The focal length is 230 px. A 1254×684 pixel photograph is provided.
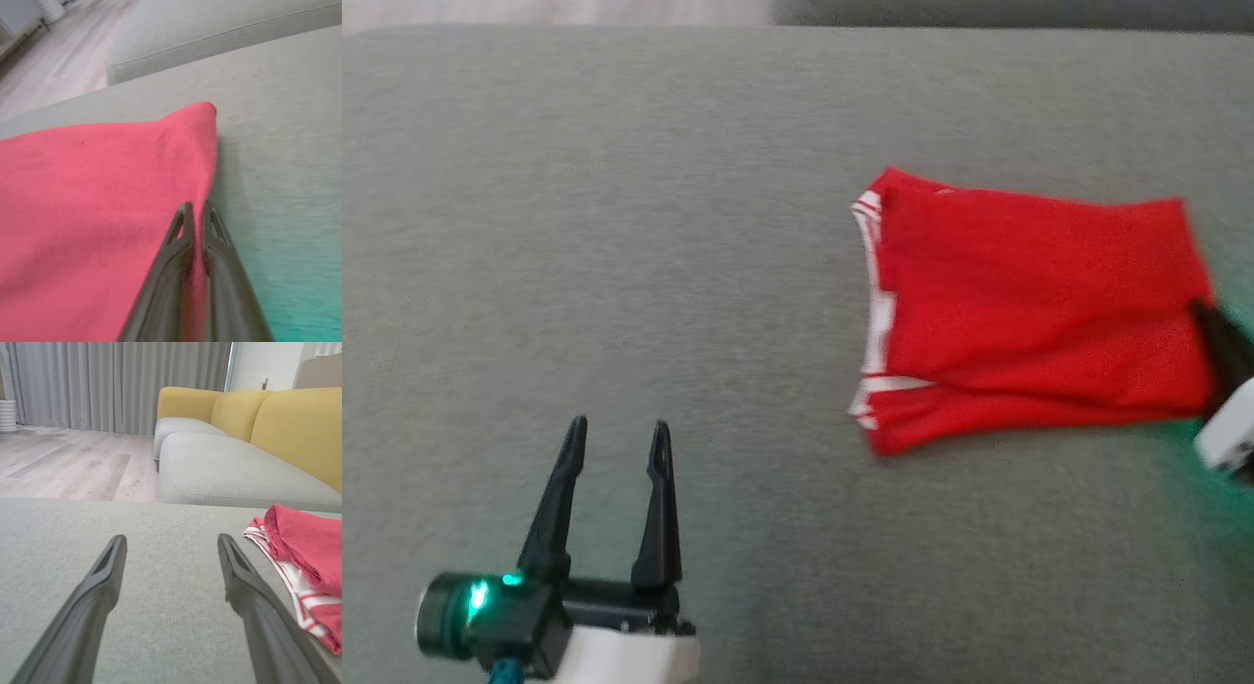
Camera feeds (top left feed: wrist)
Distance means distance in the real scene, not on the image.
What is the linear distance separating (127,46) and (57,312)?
0.460 m

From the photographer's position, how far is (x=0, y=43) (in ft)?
7.554

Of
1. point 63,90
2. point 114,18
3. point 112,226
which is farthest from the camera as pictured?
point 114,18

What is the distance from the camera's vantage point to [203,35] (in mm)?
387

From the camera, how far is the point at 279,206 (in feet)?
0.371

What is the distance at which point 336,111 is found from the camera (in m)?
0.136

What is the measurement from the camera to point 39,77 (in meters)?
1.776

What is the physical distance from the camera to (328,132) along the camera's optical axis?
0.422 ft

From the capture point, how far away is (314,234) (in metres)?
0.098

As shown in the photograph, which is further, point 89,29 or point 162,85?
point 89,29

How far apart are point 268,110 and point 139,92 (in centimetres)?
14.4

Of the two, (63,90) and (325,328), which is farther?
(63,90)

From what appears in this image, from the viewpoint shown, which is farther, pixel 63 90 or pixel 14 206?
pixel 63 90

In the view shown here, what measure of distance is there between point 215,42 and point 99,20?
6.943 feet

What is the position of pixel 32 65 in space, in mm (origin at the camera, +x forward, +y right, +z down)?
(2067, -1124, -859)

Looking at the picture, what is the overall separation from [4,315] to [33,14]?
305.6 cm

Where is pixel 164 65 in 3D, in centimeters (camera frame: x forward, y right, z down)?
(42.3, -1.0, -18.3)

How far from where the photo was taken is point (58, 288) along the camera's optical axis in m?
0.113

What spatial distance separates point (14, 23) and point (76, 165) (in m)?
2.795

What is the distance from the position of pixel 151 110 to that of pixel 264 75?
0.331 feet

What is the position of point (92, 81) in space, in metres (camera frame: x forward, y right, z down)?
(1.351, -0.421, -0.482)

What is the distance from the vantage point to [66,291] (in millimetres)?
110

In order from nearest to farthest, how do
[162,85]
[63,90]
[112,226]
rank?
[112,226], [162,85], [63,90]
